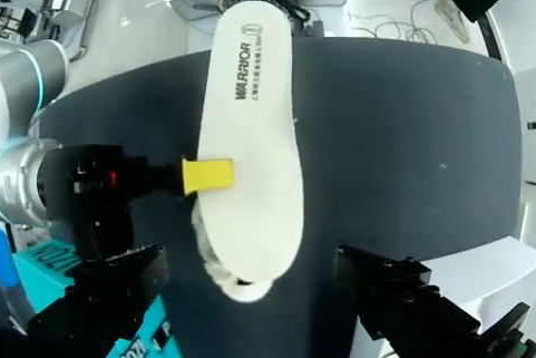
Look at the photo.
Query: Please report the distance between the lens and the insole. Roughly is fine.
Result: 18cm.
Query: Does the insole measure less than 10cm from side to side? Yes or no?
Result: Yes.
